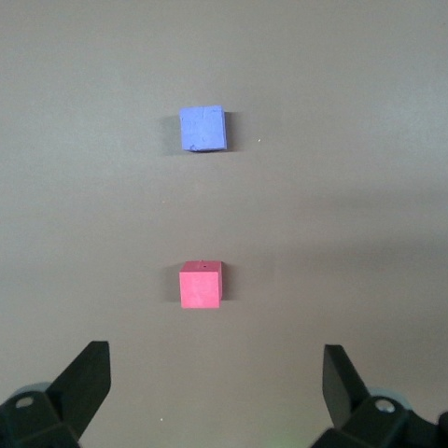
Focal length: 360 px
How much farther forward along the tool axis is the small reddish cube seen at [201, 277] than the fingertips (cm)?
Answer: 38.8cm
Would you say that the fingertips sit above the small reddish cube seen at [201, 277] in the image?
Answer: no
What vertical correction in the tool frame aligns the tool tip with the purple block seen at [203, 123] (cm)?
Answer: 17.9cm up
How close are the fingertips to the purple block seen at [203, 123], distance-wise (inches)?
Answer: 16.2in
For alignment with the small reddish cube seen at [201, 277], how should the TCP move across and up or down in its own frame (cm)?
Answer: 5.0cm to the left, 4.8cm down
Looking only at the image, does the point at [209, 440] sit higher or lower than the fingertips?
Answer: lower
